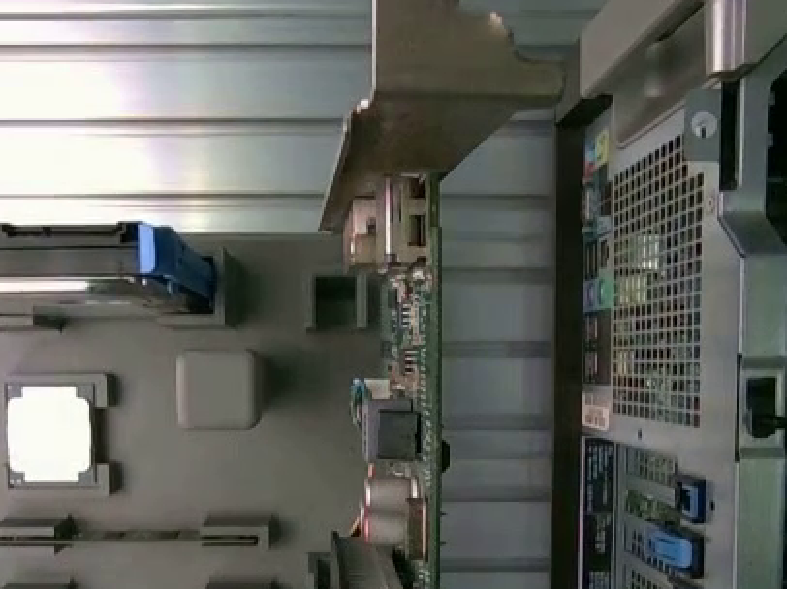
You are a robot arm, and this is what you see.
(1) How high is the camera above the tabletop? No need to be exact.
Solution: 42 centimetres.
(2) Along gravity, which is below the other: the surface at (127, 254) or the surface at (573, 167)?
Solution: The surface at (573, 167).
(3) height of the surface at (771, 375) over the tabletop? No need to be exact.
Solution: 17 centimetres.
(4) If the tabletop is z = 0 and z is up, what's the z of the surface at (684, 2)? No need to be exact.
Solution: 15 centimetres.
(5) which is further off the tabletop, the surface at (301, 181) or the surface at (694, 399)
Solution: The surface at (694, 399).
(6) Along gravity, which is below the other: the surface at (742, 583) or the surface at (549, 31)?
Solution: The surface at (549, 31).
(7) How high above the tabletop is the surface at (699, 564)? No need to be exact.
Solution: 15 centimetres.
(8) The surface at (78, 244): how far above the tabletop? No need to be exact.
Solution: 16 centimetres.
